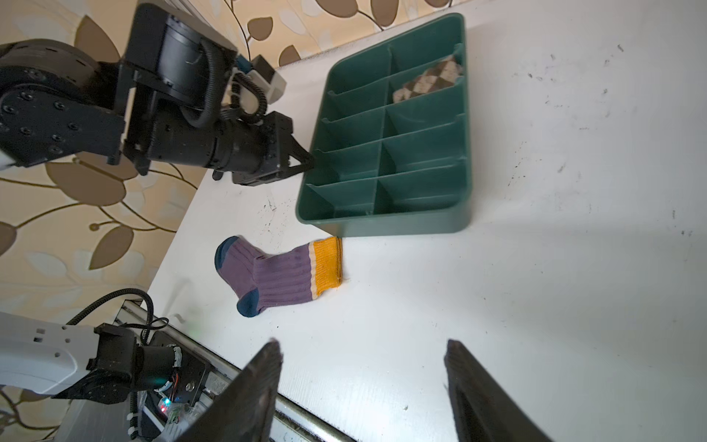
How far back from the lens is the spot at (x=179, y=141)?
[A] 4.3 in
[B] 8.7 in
[B] 8.7 in

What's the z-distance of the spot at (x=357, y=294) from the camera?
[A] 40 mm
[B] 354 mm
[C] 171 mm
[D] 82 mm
[B] 354 mm

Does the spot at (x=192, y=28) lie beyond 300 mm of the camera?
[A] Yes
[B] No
[B] No

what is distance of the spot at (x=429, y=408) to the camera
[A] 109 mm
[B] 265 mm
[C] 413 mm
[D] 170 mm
[B] 265 mm

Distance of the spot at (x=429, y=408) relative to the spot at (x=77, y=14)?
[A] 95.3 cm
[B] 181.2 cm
[A] 95.3 cm

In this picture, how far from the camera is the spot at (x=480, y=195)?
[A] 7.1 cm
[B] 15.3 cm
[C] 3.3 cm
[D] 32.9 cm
[D] 32.9 cm

